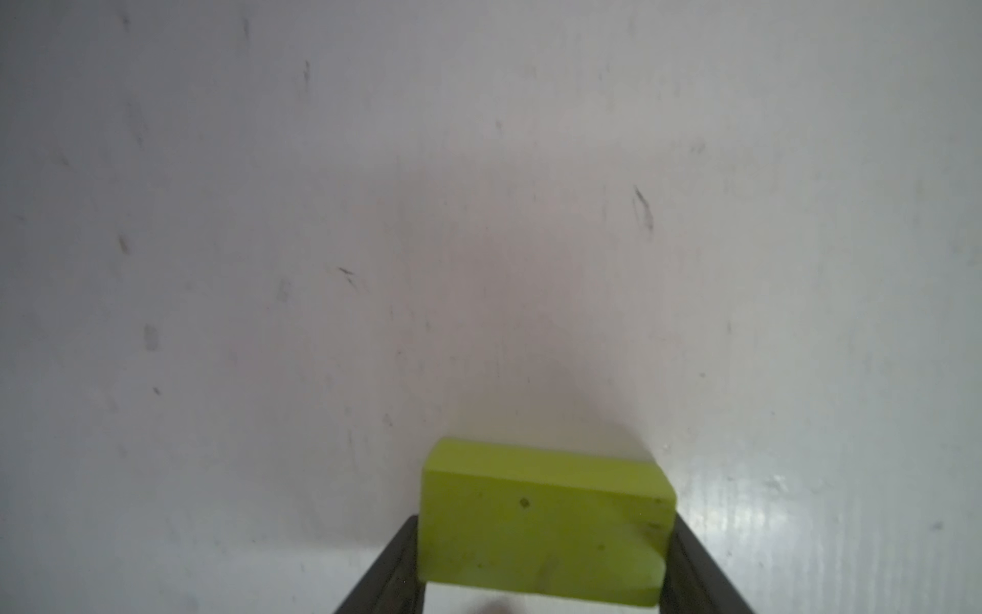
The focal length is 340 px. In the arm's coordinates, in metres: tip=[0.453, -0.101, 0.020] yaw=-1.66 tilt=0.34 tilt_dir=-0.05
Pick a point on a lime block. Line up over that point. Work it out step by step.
Lime block: pixel (544, 523)
Spot straight below the gripper: (521, 522)
Gap right in the picture ~ 0.005 m
Gap up in the picture ~ 0.012 m
Picture right, in the arm's axes = (cos(yaw), sin(yaw)) = (cos(-1.66), sin(-1.66)) = (-0.089, -0.996)
Picture up, in the arm's axes = (-sin(yaw), cos(yaw)) = (0.996, -0.089)
Move = gap right * picture right + gap up * picture up = 0.005 * (-0.089, -0.996) + 0.012 * (0.996, -0.089) = (0.012, -0.006) m
Goal = tip + move = (0.453, -0.101) + (0.012, -0.006) = (0.465, -0.107) m
Distance to move = sqrt(0.012**2 + (-0.006)**2) = 0.013 m
Lined up before the move (within 0.02 m)? 0.013 < 0.02, so yes
